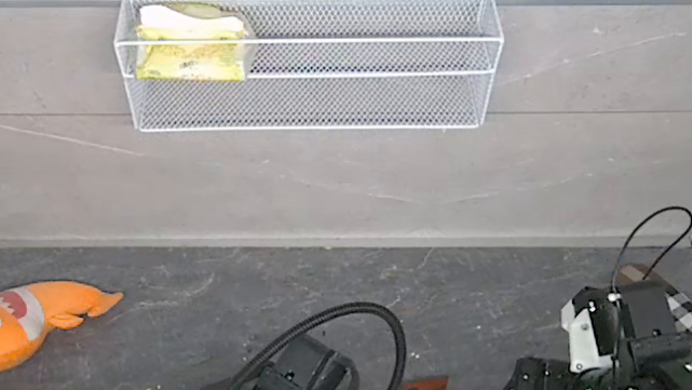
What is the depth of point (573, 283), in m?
1.190
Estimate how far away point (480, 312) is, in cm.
114.9
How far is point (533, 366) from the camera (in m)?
0.788
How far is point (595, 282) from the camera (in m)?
1.196
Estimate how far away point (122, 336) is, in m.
1.125
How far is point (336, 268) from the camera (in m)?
1.205
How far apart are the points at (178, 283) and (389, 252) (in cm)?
33.0
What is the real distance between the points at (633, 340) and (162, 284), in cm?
71.3
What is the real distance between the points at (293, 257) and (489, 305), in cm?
30.4
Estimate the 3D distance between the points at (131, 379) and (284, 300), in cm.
25.2
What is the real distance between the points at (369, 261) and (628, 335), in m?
0.580
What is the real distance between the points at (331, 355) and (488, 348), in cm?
45.8
